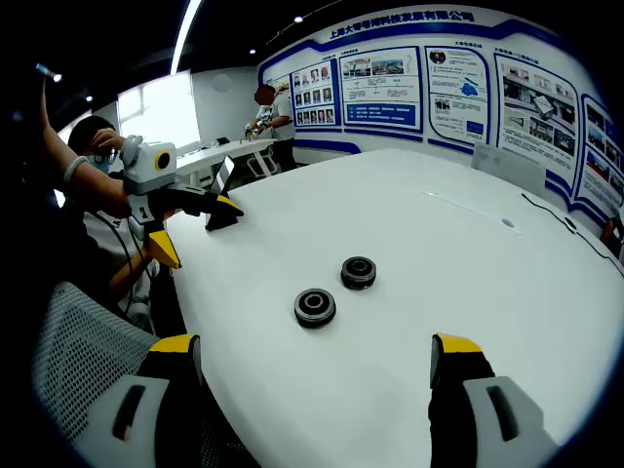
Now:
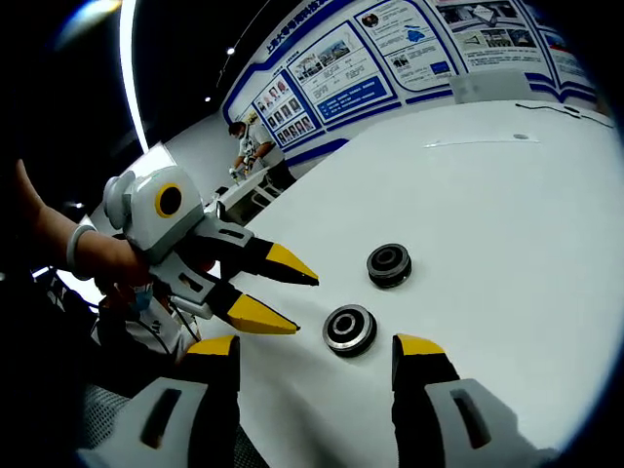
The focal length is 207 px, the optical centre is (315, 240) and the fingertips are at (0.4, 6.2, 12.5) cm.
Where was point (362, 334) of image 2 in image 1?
[324, 313]
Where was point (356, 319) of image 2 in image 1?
[324, 301]
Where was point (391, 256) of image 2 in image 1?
[363, 267]
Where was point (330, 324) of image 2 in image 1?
[303, 296]
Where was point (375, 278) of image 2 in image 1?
[345, 277]
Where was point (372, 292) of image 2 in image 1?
[339, 286]
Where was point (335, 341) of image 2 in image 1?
[303, 311]
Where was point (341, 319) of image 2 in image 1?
[313, 297]
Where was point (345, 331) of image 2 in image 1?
[313, 307]
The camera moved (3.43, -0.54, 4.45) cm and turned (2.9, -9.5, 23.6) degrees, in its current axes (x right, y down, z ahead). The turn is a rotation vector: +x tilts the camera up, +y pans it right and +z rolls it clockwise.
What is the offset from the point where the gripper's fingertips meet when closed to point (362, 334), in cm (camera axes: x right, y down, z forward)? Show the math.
Match in image 1: (324, 313)
Lens distortion: too large to triangulate
Estimated depth ≈ 13.7 cm
Right of the camera ≈ 3.4 cm
Down from the camera ≈ 6.8 cm
From the fingertips = (right, down, depth) - fingertips = (3.4, 6.8, 13.7) - (0.4, 6.2, 12.5) = (3.0, 0.6, 1.2) cm
Between the fingers? maybe
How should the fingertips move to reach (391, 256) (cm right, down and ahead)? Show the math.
Match in image 1: (363, 267)
Lens distortion: too large to triangulate
Estimated depth ≈ 18.2 cm
Right of the camera ≈ 7.0 cm
Down from the camera ≈ 1.5 cm
From the fingertips = (right, down, depth) - fingertips = (7.0, 1.5, 18.2) - (0.4, 6.2, 12.5) = (6.6, -4.7, 5.7) cm
Between the fingers? no
